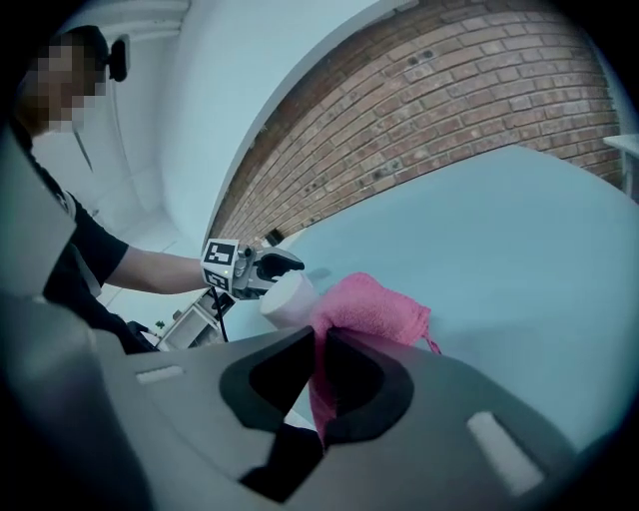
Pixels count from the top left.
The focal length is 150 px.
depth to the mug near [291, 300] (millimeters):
193
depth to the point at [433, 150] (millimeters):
433
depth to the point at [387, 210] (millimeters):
452
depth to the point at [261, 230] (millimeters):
1296
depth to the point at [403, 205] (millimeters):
410
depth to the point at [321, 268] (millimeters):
397
